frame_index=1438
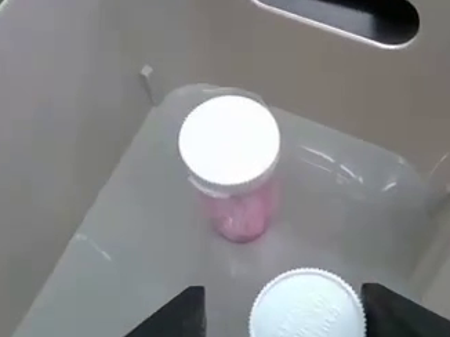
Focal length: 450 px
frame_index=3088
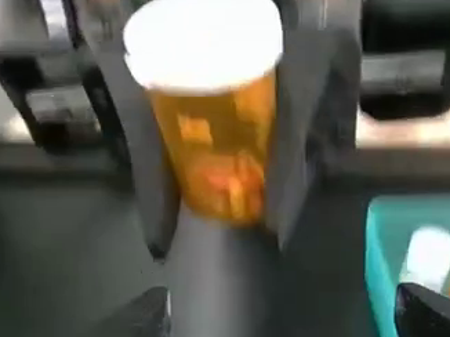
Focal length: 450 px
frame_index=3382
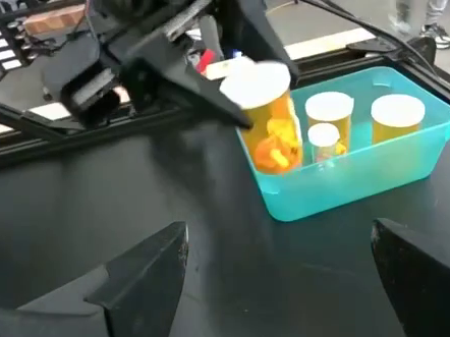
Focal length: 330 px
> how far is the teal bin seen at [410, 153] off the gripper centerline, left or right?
right: 12.3 cm
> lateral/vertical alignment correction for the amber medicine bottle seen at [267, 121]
left: 0.4 cm, then up: 1.7 cm
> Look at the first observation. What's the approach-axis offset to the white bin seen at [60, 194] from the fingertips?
5.5 cm
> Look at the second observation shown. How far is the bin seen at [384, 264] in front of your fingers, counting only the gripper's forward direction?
19.9 cm
